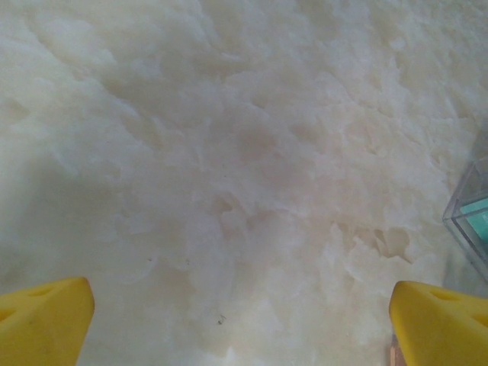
Operator: For the next grasp on the teal credit card, shift left or shift right?
Robot: Right.
Operator: What is the remaining forward travel for the fingers to reach the teal credit card? Answer in millimeters.
Robot: 158 millimeters.
